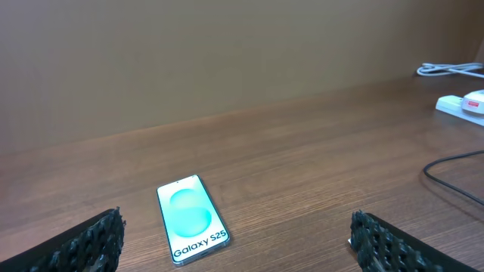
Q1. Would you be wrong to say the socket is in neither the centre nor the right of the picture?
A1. yes

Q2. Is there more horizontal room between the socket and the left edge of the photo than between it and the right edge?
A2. yes

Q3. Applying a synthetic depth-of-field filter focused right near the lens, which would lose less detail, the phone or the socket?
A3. the phone

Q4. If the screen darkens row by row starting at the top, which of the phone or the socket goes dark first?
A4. the socket

